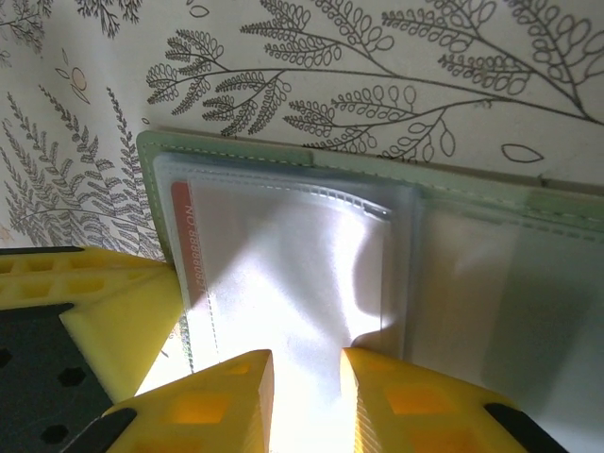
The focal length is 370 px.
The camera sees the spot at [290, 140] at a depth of 88mm.
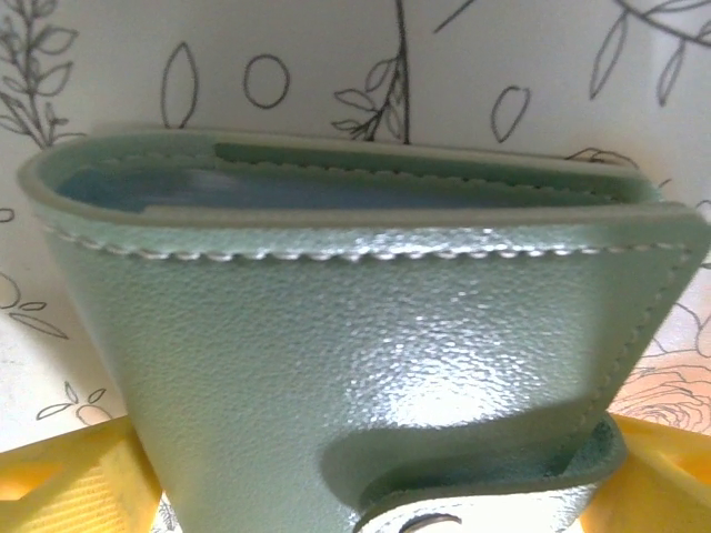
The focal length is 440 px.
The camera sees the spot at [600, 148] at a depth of 57mm.
